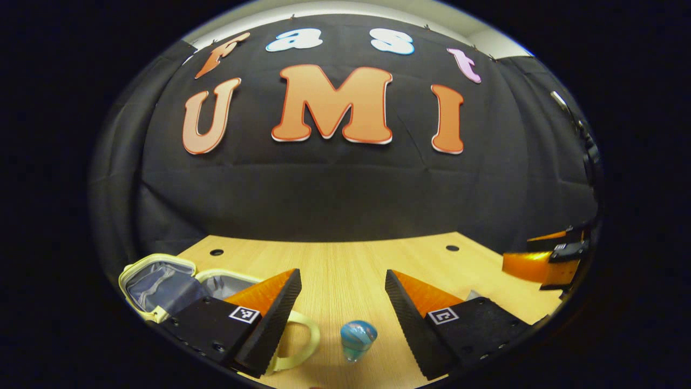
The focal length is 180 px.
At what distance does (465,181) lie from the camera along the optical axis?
0.598 m

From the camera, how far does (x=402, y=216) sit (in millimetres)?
614

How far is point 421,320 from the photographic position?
0.063 m

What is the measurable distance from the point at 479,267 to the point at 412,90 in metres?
0.729

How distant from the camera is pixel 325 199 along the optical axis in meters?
0.565

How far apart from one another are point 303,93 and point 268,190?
38.1cm

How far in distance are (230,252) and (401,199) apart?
2.166 feet

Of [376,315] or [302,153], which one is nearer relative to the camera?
[376,315]

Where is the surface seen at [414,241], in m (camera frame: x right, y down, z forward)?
(0.276, 0.196, 0.622)

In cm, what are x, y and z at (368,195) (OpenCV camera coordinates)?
(7.9, -1.0, 57.5)

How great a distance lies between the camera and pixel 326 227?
60.1cm

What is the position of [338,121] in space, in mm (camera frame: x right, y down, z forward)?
(-18, -265, 479)

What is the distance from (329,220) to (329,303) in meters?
0.329

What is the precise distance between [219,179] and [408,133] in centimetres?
69.8

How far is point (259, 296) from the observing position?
0.300ft

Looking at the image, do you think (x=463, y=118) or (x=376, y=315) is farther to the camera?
(x=463, y=118)

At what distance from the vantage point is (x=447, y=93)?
488 mm

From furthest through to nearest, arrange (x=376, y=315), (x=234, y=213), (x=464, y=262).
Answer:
(x=234, y=213) > (x=464, y=262) > (x=376, y=315)

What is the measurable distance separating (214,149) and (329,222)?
0.528m

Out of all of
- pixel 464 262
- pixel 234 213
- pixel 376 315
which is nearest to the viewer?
pixel 376 315

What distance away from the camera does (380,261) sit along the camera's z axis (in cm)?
49.9

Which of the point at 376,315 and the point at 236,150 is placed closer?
the point at 376,315

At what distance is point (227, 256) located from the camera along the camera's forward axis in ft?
1.519
